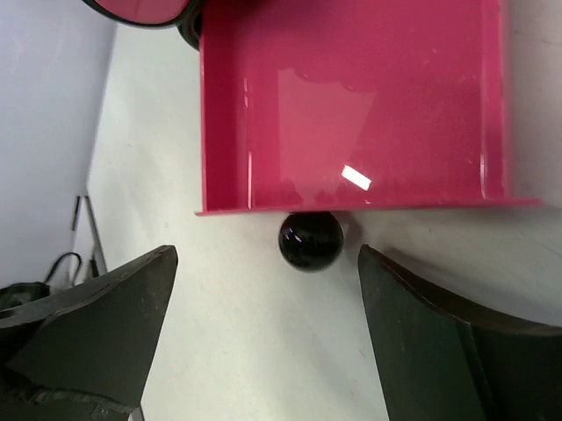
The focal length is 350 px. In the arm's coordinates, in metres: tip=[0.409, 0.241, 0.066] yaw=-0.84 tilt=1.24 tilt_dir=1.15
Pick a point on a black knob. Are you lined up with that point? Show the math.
Black knob: at (311, 237)
Going straight down, the gripper lands at: (291, 254)
Gap right in the picture ≈ 0.011 m
Gap up in the picture ≈ 0.008 m
Picture right, in the arm's axes = (cos(yaw), sin(yaw)) = (cos(-0.84), sin(-0.84)) = (0.667, -0.745)
Picture up, in the arm's axes = (-sin(yaw), cos(yaw)) = (0.745, 0.667)
Move = gap right × picture right + gap up × picture up = 0.011 × (0.667, -0.745) + 0.008 × (0.745, 0.667) = (0.013, -0.003) m
Target = tip + move = (0.409, 0.241) + (0.013, -0.003) = (0.422, 0.238) m
Length of the move = √(0.013² + (-0.003)²) = 0.013 m
Lined up (within 0.02 m)? 0.013 < 0.02, so yes
